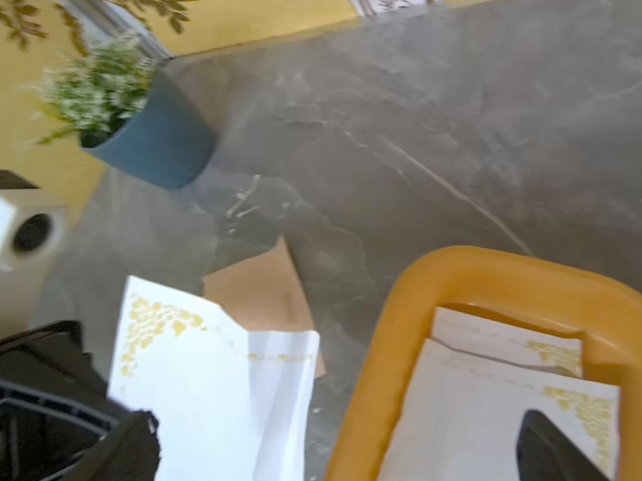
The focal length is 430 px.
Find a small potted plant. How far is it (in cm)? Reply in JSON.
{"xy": [115, 101], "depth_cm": 48.8}
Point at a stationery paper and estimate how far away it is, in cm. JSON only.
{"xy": [485, 337], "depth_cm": 29.8}
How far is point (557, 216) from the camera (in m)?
0.336
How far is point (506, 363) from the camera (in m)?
0.290
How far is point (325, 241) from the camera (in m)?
0.430
